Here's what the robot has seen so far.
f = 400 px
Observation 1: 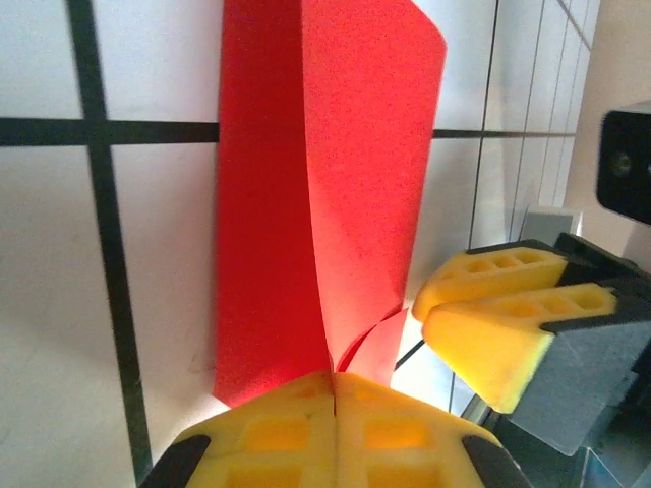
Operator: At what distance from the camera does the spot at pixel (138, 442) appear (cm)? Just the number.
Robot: 8.1
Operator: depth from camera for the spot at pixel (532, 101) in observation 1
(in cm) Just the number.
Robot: 29.6
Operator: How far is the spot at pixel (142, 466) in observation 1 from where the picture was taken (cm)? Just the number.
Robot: 8.3
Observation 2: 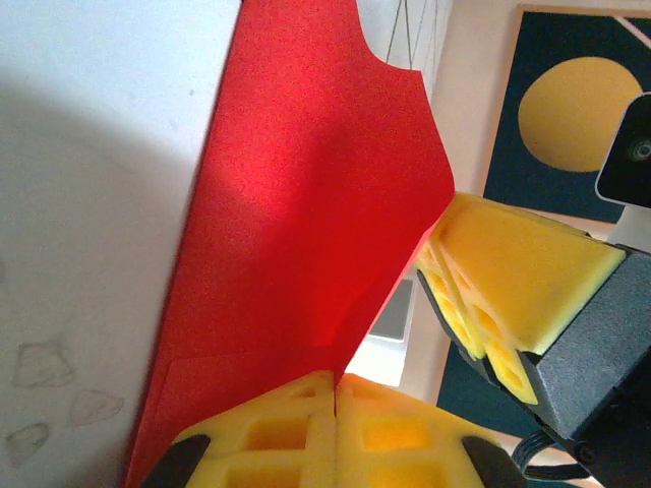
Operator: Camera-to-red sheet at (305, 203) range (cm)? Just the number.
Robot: 10.1
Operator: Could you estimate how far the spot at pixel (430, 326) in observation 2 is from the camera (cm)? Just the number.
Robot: 64.3
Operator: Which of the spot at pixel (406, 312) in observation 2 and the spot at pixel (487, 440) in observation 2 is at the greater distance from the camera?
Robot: spot at pixel (406, 312) in observation 2
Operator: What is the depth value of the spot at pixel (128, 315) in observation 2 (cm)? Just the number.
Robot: 6.2
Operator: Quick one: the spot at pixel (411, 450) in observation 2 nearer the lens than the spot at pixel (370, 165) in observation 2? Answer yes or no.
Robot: yes
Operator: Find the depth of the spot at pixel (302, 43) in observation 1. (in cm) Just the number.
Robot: 9.2
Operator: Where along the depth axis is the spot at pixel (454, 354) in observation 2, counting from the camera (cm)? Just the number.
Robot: 63.6
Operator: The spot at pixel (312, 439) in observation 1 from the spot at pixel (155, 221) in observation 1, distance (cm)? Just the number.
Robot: 4.7
